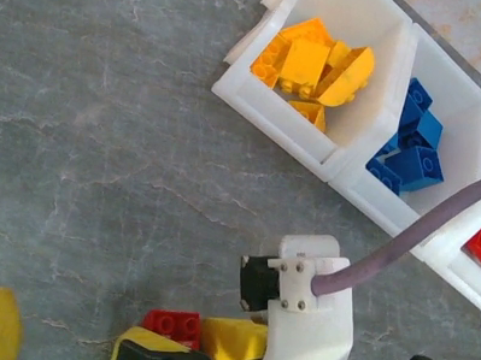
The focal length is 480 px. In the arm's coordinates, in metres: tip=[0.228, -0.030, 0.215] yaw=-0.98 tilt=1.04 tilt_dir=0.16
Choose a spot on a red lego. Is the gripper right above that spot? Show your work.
Red lego: pixel (180, 326)
Where the gripper would land: (24, 341)
Offset right in the picture ≈ 0.082 m
Offset up in the picture ≈ 0.009 m
Picture right, in the arm's axes = (cos(yaw), sin(yaw)) = (cos(-0.98), sin(-0.98)) = (0.557, -0.830)
Picture up, in the arm's axes = (-sin(yaw), cos(yaw)) = (0.830, 0.557)
Move = offset right · picture right + offset up · picture up = 0.082 · (0.557, -0.830) + 0.009 · (0.830, 0.557) = (0.053, -0.063) m
Goal = tip + move = (0.228, -0.030) + (0.053, -0.063) = (0.281, -0.093) m
Length of the move = √(0.053² + (-0.063)²) = 0.082 m
Lined up (within 0.02 m)? 0.082 ≥ 0.02, so no
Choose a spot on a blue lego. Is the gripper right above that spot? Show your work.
Blue lego: pixel (415, 164)
Where the gripper would land: (24, 341)
Offset right in the picture ≈ 0.299 m
Offset up in the picture ≈ 0.153 m
Picture right, in the arm's axes = (cos(yaw), sin(yaw)) = (cos(-0.98), sin(-0.98)) = (0.557, -0.830)
Picture up, in the arm's axes = (-sin(yaw), cos(yaw)) = (0.830, 0.557)
Move = offset right · picture right + offset up · picture up = 0.299 · (0.557, -0.830) + 0.153 · (0.830, 0.557) = (0.294, -0.163) m
Goal = tip + move = (0.228, -0.030) + (0.294, -0.163) = (0.522, -0.193) m
Length of the move = √(0.294² + (-0.163)²) = 0.336 m
Lined up (within 0.02 m)? 0.336 ≥ 0.02, so no
